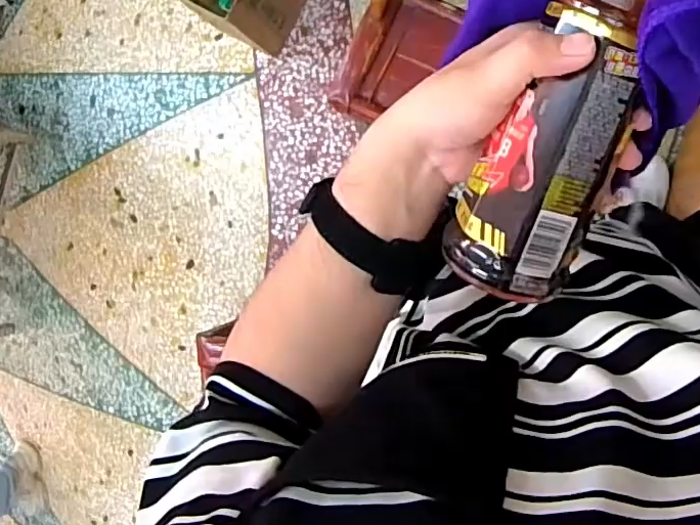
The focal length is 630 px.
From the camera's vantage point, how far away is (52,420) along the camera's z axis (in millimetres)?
1549

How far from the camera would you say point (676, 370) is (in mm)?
286

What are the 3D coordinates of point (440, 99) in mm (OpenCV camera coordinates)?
(43, -79, 298)

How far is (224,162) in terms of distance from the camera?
1.420 metres

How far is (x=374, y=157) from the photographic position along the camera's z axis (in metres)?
0.329

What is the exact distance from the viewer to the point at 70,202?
58.55 inches

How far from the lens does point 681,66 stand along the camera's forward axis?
23.1 centimetres

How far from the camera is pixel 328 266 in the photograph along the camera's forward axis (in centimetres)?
35.5

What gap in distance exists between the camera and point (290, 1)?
1.262m

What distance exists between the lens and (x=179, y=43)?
1409 millimetres
